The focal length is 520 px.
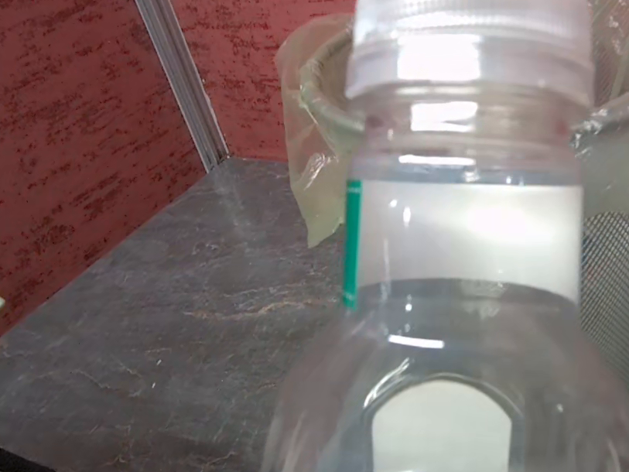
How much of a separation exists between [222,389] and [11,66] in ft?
1.607

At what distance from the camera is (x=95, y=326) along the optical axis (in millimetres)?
699

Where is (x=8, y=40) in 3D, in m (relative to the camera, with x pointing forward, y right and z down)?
(0.751, -0.368, -0.235)

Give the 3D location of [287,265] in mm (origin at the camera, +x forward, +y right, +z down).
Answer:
(680, -25, 31)

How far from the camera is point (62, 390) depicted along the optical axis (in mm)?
630

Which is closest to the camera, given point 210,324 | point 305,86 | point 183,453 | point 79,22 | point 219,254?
point 305,86

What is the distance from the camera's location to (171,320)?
2.184ft

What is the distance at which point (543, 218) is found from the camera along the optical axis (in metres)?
0.070

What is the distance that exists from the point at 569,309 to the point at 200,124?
3.120 ft

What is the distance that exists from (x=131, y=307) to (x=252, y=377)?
220 millimetres

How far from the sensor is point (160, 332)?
25.80 inches

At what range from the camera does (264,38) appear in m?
0.802

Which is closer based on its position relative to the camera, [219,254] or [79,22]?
[219,254]

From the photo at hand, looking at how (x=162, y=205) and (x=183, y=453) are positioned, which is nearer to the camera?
(x=183, y=453)

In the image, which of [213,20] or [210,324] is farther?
[213,20]

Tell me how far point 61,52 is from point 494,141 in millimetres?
843

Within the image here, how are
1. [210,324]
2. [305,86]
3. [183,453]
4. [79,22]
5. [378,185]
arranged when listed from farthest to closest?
[79,22], [210,324], [183,453], [305,86], [378,185]

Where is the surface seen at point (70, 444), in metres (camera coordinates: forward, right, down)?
(0.567, -0.212, 0.176)

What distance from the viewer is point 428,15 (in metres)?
0.070

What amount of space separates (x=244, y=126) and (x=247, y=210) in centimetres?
20.0

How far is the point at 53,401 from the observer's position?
0.619 meters

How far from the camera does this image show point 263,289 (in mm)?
658

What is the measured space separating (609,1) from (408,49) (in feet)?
1.241
